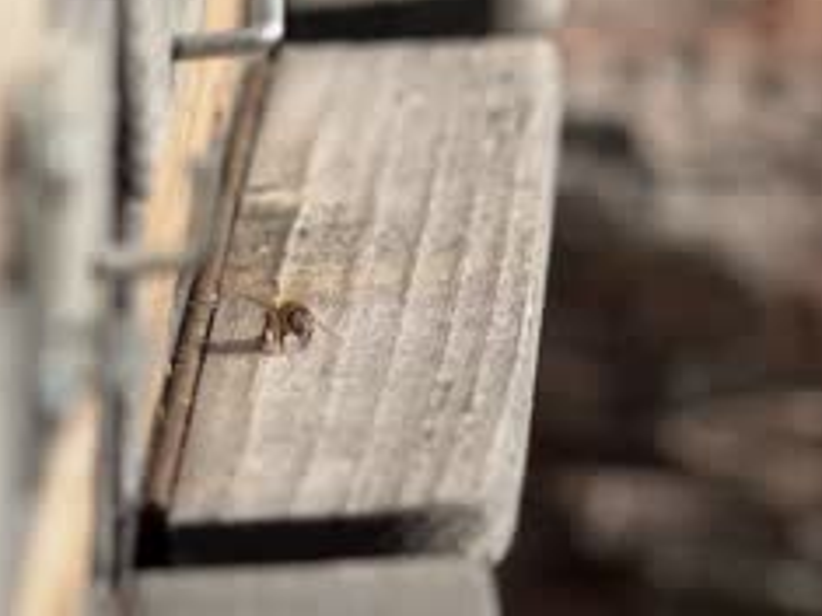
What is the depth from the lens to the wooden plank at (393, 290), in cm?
137.8
